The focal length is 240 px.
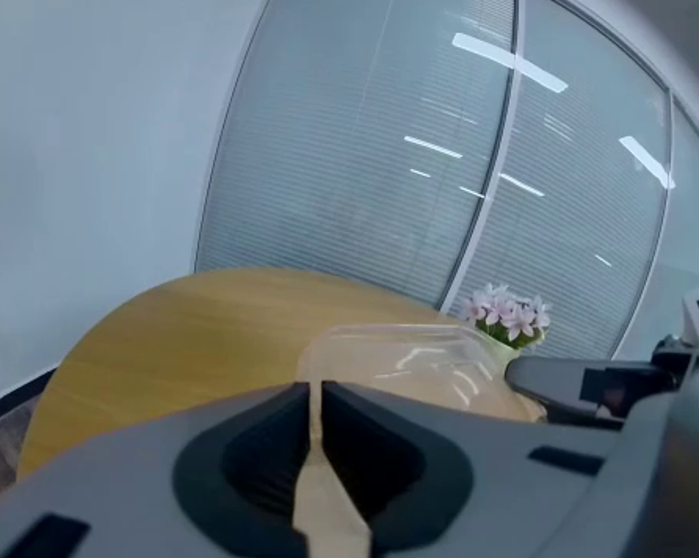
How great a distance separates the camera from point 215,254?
2.913ft

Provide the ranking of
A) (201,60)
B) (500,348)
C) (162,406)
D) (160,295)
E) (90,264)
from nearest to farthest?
(162,406) → (160,295) → (500,348) → (90,264) → (201,60)

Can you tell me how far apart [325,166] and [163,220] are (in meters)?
0.657

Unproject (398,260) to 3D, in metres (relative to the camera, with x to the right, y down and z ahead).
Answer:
(0.180, -0.065, 0.861)

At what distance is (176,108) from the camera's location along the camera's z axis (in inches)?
23.55

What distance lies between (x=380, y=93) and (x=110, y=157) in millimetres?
967

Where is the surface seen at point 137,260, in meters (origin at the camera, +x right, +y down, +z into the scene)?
(-0.788, -0.063, 0.670)

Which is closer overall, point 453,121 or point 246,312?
point 246,312

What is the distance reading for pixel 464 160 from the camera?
76.3 centimetres

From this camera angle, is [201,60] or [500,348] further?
[201,60]

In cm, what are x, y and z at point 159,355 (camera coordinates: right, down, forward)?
(-20.6, 8.7, 20.3)

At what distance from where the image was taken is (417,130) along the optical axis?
0.744 m

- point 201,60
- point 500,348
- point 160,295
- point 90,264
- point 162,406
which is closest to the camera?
point 162,406

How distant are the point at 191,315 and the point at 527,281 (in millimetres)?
1084

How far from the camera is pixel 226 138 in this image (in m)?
0.766

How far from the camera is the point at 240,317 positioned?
13.44 inches

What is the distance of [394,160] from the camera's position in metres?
0.776

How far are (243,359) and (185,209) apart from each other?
0.836 meters

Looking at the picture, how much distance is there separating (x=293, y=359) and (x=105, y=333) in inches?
9.36

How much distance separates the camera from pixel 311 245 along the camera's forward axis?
0.862 m

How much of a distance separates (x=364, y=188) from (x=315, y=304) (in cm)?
49.9

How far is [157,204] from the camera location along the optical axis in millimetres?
690

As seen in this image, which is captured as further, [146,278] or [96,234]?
[146,278]
